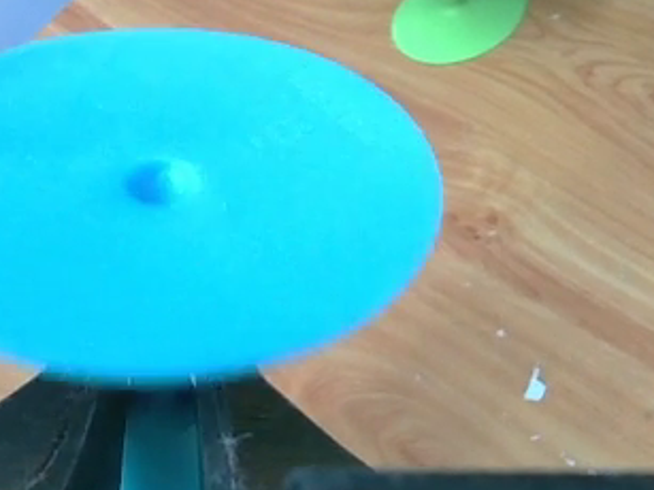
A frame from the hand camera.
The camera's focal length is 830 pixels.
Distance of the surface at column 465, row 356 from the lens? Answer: 0.368 metres.
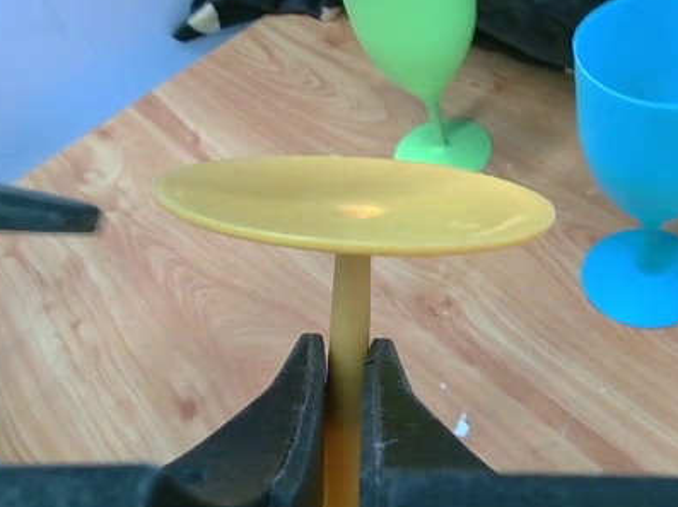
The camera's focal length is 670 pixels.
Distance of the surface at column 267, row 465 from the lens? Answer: 0.079 metres.
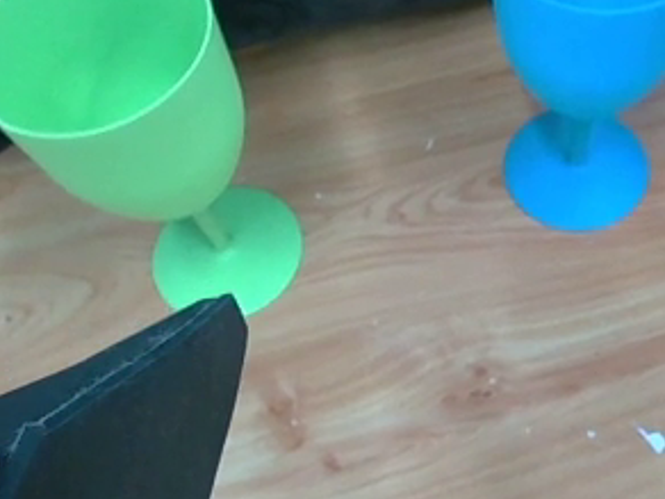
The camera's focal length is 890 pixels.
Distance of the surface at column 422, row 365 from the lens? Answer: 0.417 metres.
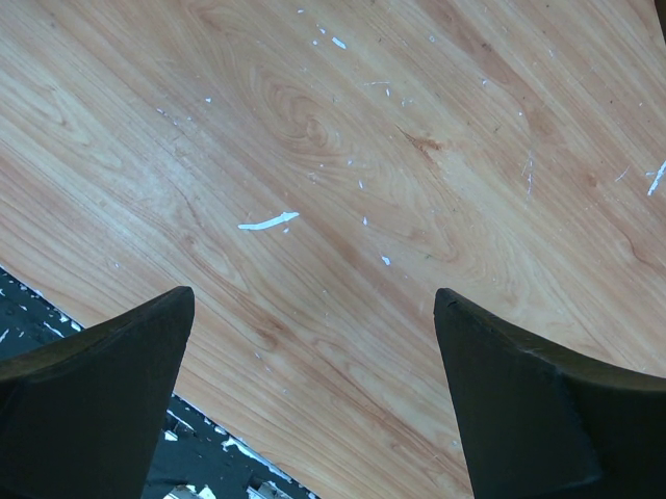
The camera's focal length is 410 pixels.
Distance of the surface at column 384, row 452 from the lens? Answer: 0.251 metres.
